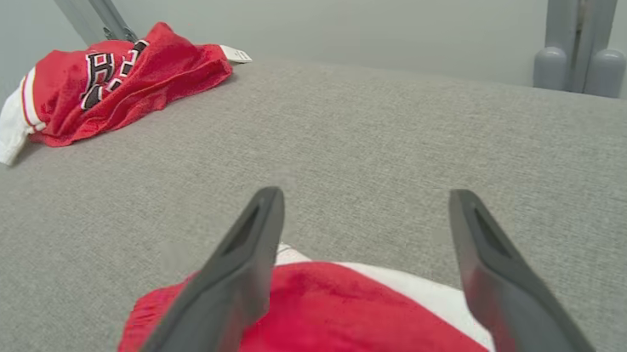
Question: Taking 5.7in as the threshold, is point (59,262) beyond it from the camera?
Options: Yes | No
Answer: Yes

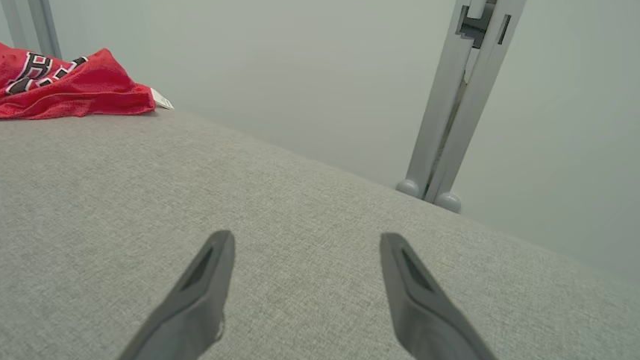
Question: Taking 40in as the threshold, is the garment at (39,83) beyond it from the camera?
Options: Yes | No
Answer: No

